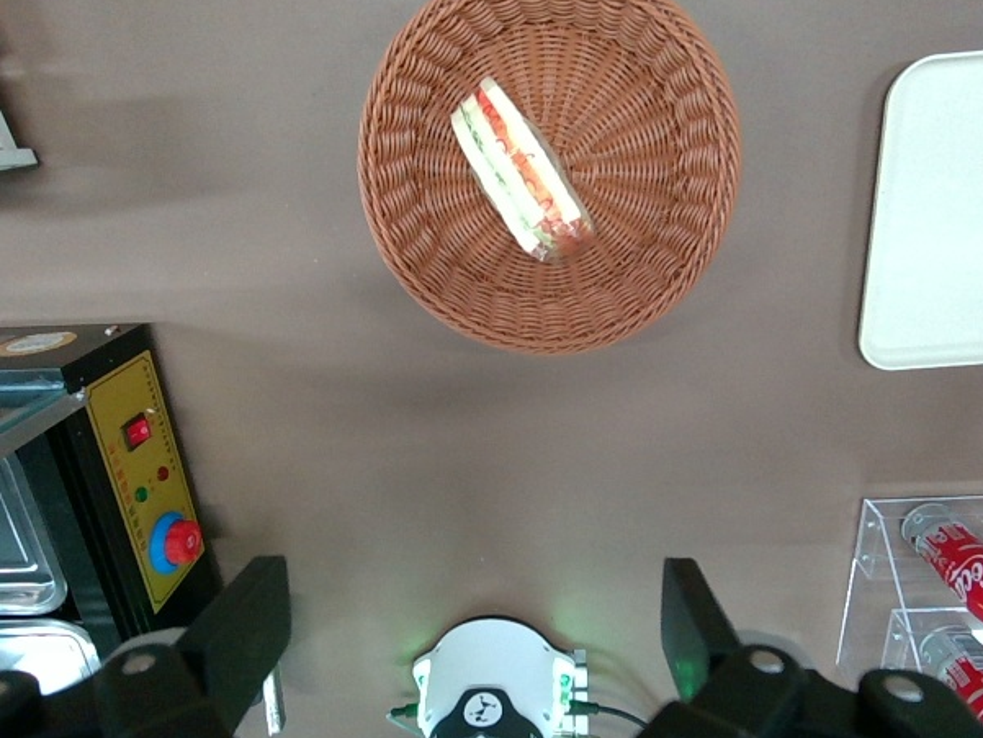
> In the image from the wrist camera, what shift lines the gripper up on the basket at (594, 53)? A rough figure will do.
right 7 cm, up 24 cm
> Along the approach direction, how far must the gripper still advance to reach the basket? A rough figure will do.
37 cm
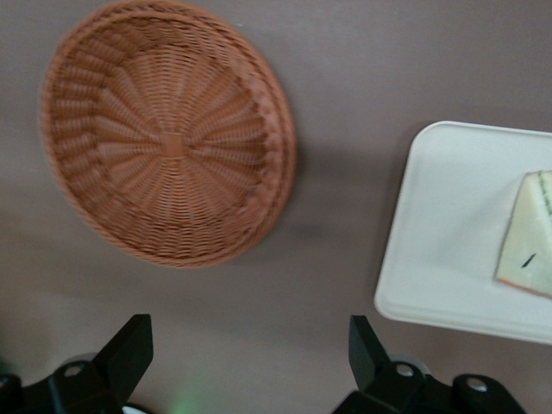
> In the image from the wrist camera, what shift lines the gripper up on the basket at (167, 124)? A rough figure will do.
left 12 cm, up 12 cm
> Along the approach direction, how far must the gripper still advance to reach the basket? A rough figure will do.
26 cm
